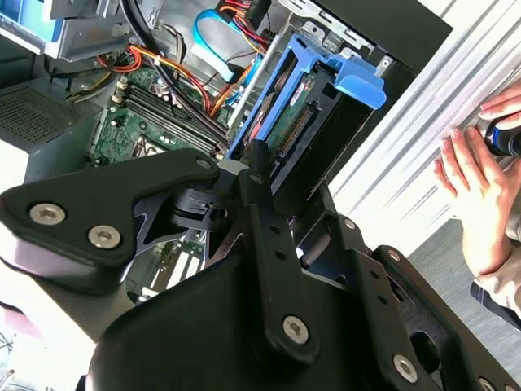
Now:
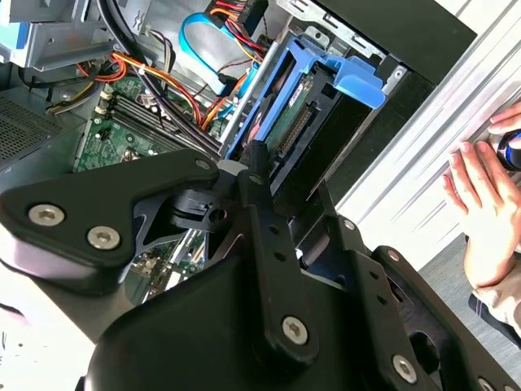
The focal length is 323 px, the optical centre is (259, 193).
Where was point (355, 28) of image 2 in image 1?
[347, 23]
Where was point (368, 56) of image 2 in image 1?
[358, 48]
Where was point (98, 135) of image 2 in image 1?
[113, 122]
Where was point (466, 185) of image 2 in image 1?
[455, 169]
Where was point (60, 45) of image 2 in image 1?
[85, 38]
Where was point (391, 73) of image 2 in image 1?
[379, 63]
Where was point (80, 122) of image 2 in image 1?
[97, 110]
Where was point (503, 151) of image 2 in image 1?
[490, 137]
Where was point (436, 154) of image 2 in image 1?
[428, 140]
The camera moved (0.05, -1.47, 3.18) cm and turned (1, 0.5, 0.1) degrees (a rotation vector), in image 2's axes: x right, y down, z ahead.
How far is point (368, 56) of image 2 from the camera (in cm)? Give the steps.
Same point in image 1: (358, 48)
Lens distortion: small
With the camera's turn undone = (358, 48) rotated by (-1, -0.5, -0.1) degrees = (354, 55)
Shift in x = 354 − 368 = -14 px
Pixels from centre = 354 − 259 = 95 px
Depth = (focal length × move right − pixels from centre × move ahead) ÷ shift = (323 × 0.05 − 95 × 3.18) ÷ (-14) = (16.15 − 302.1) ÷ (-14) = -285.95 ÷ (-14) = 20.4 cm
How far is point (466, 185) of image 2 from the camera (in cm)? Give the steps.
Same point in image 1: (455, 169)
Lens distortion: small
With the camera's turn undone = (455, 169) rotated by (-1, -0.5, -0.1) degrees = (451, 174)
Shift in x = 451 − 466 = -15 px
Pixels from centre = 451 − 259 = 192 px
Depth = (focal length × move right − pixels from centre × move ahead) ÷ shift = (323 × 0.05 − 192 × 3.18) ÷ (-15) = (16.15 − 610.56) ÷ (-15) = -594.41 ÷ (-15) = 39.6 cm
